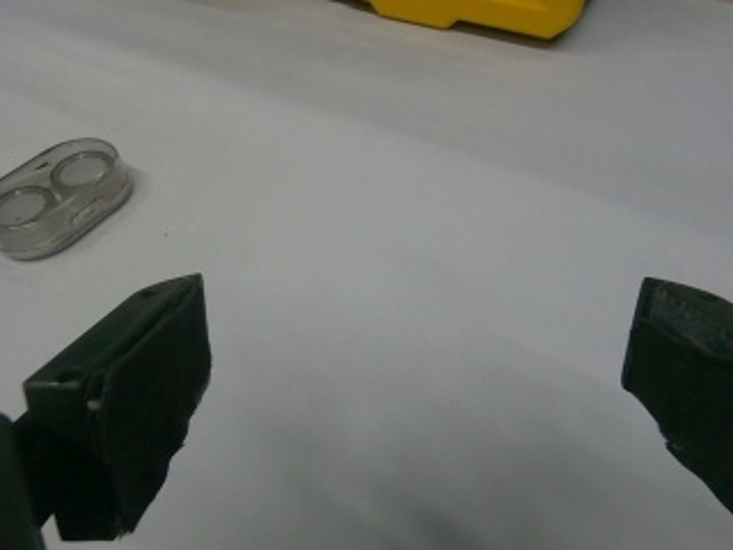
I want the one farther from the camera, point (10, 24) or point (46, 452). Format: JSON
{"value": "point (10, 24)"}
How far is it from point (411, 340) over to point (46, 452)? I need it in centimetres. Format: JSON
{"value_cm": 12.5}
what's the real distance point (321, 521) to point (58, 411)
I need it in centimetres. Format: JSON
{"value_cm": 9.6}
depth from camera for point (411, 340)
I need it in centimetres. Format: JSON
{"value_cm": 17.5}
